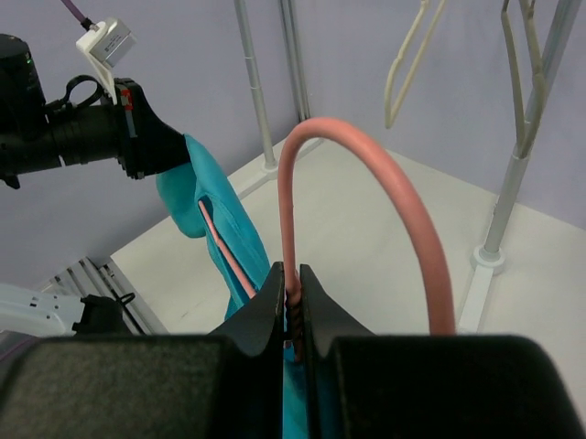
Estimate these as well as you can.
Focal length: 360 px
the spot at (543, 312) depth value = 602 mm
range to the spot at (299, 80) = 1039 mm
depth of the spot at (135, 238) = 934 mm
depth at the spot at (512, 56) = 451 mm
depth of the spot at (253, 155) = 1087 mm
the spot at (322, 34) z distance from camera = 891 mm
